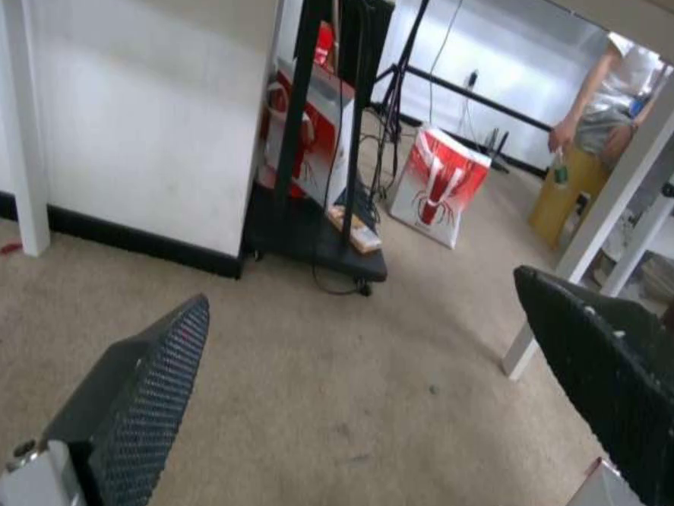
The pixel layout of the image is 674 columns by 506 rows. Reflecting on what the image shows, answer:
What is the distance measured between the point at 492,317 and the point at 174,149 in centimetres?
102.5

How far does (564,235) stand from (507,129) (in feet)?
3.567

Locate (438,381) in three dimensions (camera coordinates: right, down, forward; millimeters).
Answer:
(253, 241, 913)

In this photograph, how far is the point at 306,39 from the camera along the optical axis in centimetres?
83.8

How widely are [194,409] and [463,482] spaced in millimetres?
531

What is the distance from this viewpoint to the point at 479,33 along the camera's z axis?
2.655 m

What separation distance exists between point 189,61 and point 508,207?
1.957 m

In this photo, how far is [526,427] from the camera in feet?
2.977

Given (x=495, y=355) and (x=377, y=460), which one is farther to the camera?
(x=495, y=355)

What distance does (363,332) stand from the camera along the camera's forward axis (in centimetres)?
95.0

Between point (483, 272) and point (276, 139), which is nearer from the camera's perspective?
point (276, 139)

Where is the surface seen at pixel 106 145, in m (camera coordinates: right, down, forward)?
(-0.493, -0.172, 0.769)

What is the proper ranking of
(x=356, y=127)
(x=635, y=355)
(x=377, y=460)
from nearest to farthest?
(x=635, y=355)
(x=377, y=460)
(x=356, y=127)

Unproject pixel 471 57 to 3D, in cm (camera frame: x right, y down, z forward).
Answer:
(98.3, -107.1, 271.5)

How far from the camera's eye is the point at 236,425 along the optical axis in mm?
649

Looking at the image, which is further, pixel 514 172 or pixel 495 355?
pixel 514 172

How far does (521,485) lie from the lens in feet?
2.546

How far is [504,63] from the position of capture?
2752mm

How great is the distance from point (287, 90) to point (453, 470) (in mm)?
788

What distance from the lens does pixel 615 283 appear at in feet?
4.725

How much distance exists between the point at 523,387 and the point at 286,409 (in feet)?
2.247

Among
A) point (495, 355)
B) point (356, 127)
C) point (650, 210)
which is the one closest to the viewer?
point (356, 127)

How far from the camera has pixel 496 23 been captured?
8.655ft
